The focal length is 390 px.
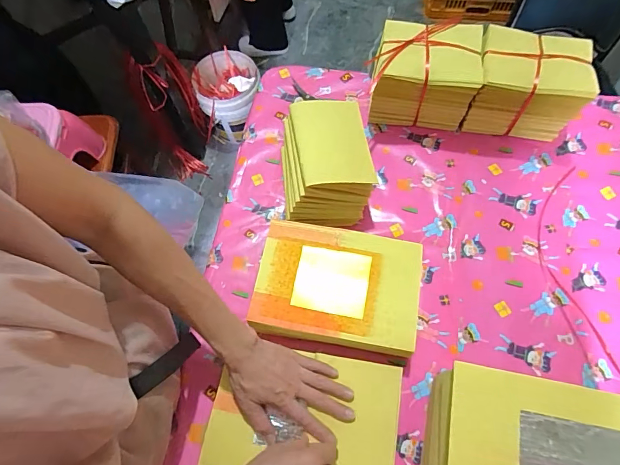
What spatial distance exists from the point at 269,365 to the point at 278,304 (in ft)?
0.28

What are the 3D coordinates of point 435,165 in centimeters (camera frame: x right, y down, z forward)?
(22.1, -11.9, 67.9)

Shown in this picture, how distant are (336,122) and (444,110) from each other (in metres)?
0.20

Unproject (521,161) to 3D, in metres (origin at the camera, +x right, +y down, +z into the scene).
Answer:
(0.369, -0.124, 0.672)

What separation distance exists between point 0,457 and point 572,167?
81.0 centimetres

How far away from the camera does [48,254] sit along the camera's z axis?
0.28 metres

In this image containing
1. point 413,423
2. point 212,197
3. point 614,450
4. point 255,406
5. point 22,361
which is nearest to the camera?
point 22,361

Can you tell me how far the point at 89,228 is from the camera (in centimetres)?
35.7

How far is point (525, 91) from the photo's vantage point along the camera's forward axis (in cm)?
58.1

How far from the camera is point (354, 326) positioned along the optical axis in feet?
1.72

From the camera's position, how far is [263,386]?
0.48 meters

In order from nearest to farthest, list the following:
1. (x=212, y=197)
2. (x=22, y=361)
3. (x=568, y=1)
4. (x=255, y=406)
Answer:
1. (x=22, y=361)
2. (x=255, y=406)
3. (x=568, y=1)
4. (x=212, y=197)

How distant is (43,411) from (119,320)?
219mm

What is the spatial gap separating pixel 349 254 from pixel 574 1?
1052 mm

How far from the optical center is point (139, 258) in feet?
1.26

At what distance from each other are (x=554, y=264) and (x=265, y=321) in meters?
0.46

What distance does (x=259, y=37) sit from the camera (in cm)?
171.6

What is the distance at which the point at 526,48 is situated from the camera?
1.956ft

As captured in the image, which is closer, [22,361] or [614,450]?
[22,361]

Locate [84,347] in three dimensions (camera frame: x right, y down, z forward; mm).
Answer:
(-167, 86, 285)

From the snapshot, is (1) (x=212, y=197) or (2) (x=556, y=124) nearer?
(2) (x=556, y=124)

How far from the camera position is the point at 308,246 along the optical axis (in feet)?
1.87

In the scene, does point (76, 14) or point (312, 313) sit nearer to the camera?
point (312, 313)
